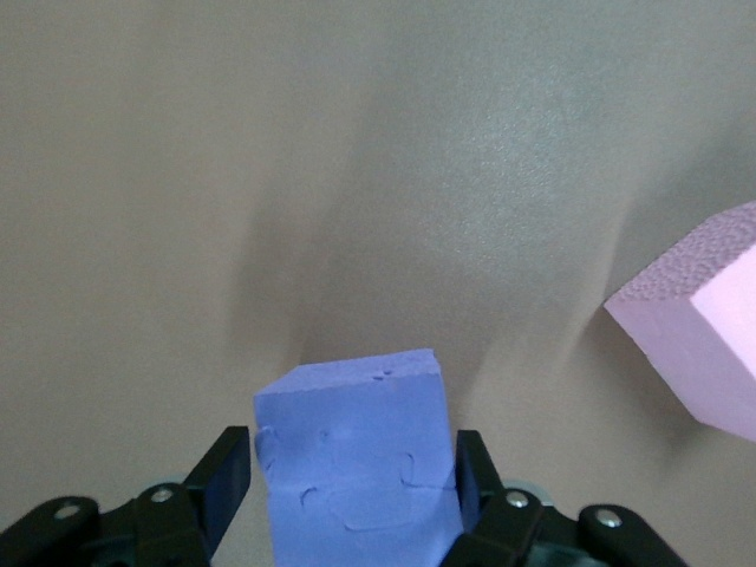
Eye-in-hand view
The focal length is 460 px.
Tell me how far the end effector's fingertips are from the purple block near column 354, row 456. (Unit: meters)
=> 0.028
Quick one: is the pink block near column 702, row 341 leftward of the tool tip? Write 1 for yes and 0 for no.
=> 0
